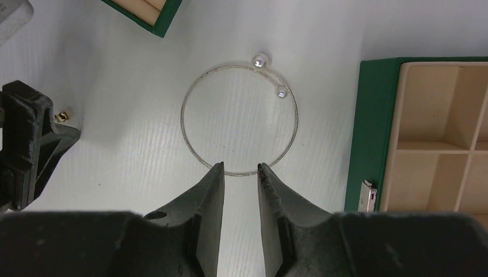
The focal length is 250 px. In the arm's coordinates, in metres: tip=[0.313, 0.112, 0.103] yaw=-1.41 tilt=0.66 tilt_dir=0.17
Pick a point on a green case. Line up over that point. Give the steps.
Green case: at (380, 70)
Going straight down, the gripper lands at: (241, 134)
Gap right in the image: about 0.107 m
Gap up in the image: about 0.059 m
Image right, in the arm's axes = (cos(yaw), sin(yaw)) = (cos(-1.41), sin(-1.41)) = (0.160, -0.987)
Image up, in the arm's axes = (-sin(yaw), cos(yaw)) = (0.987, 0.160)
Move = gap right * image right + gap up * image up = 0.107 * (0.160, -0.987) + 0.059 * (0.987, 0.160) = (0.075, -0.096) m
Goal = tip + move = (0.313, 0.112) + (0.075, -0.096) = (0.388, 0.016) m
Length of the move = sqrt(0.075^2 + (-0.096)^2) = 0.122 m
Already lined up (within 0.02 m)? 0.122 >= 0.02, so no
